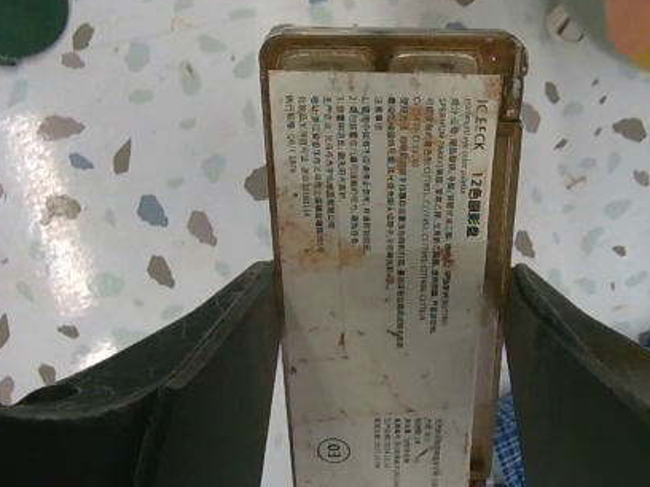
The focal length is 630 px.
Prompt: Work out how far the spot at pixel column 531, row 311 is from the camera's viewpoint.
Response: Depth: 113 mm.

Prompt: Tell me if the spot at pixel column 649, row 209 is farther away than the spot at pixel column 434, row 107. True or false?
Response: True.

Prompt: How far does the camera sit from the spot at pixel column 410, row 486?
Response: 164 mm from the camera.

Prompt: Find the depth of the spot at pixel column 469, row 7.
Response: It's roughly 343 mm from the lens.

